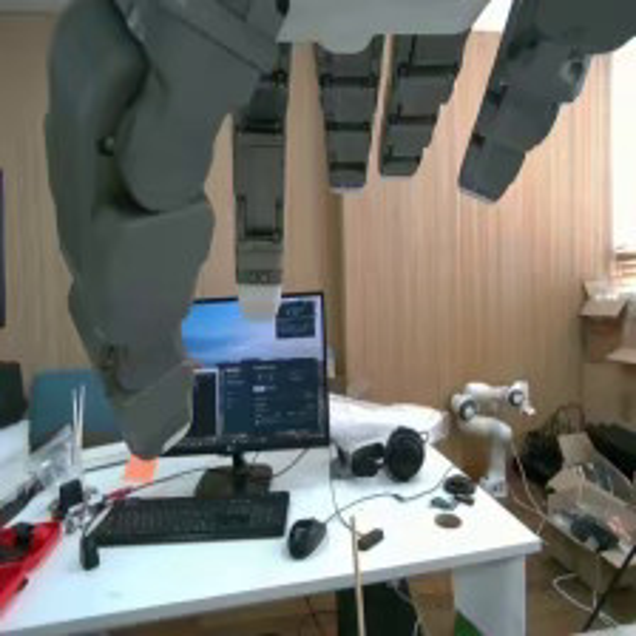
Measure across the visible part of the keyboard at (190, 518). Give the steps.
Real size ≈ 43.0 cm
Edges: (100, 522), (284, 515)
Apparent size = √((284 - 100)² + (522 - 515)²) = 184 px
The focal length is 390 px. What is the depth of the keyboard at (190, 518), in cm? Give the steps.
Distance = focal length × real size / apparent size = 390 × 43.0 / 184 = 91.1 cm
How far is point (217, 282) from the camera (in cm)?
279.5
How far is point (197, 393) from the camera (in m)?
1.063
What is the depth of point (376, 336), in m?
2.678
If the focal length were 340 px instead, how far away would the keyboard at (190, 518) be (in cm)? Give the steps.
Distance = focal length × real size / apparent size = 340 × 43.0 / 184 = 79.5 cm
